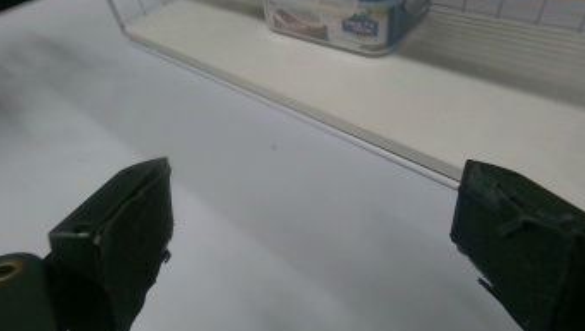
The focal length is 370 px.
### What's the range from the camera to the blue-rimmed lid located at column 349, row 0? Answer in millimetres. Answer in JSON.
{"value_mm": 237}

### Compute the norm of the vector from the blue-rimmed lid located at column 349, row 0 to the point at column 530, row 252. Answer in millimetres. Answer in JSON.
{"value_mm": 204}

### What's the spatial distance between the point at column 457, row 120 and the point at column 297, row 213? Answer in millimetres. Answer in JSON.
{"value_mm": 103}

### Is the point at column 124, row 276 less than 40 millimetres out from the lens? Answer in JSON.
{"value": false}

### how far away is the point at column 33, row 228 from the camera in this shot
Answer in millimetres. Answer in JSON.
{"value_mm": 210}

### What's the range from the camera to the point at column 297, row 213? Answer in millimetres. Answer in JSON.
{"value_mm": 199}

